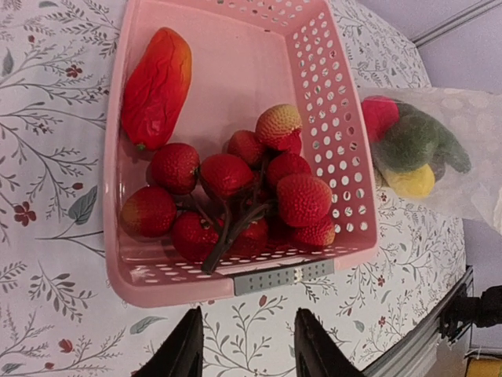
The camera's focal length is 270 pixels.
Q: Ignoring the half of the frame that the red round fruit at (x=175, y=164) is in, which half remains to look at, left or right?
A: Right
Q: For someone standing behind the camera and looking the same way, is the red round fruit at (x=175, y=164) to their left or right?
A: Left
